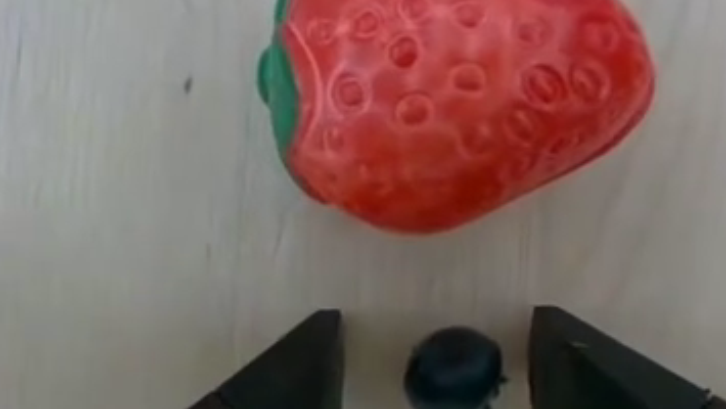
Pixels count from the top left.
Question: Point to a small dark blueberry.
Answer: x=450, y=375

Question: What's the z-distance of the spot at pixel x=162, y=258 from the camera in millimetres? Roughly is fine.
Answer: approx. 101mm

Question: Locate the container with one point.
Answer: no container in this image

